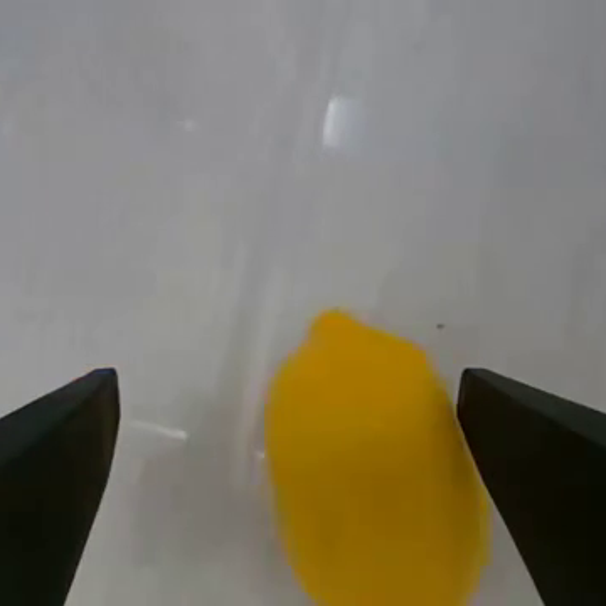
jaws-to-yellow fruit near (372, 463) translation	2.0 cm right, 2.2 cm down, 1.1 cm forward
